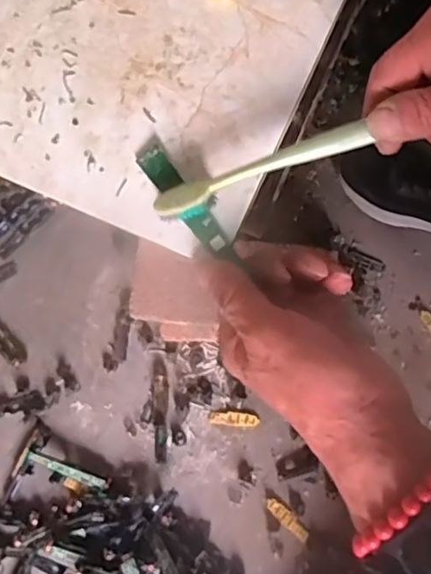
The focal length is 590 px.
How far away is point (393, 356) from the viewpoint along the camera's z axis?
0.70 metres

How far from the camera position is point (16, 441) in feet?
2.49

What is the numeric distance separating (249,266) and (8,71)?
18.4cm

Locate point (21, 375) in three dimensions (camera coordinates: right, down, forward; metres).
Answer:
(-0.236, 0.103, 0.772)

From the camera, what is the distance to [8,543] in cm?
73.1

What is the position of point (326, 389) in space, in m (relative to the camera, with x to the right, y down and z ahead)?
(0.049, 0.043, 0.257)

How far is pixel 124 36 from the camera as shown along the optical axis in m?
0.34

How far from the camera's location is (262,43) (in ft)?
1.08

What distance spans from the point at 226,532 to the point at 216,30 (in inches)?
22.17

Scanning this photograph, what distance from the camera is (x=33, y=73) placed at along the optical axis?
343 mm

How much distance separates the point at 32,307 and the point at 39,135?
0.48m

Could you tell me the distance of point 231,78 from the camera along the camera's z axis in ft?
1.07

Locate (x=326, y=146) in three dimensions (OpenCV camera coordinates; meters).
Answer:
(0.057, -0.072, 0.290)

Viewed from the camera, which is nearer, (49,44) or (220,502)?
(49,44)

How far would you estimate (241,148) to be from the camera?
0.32 metres

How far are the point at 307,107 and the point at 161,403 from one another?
19.20 inches

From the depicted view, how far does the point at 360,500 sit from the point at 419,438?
3.8cm

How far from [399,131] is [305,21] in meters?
0.10

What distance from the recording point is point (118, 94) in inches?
13.20
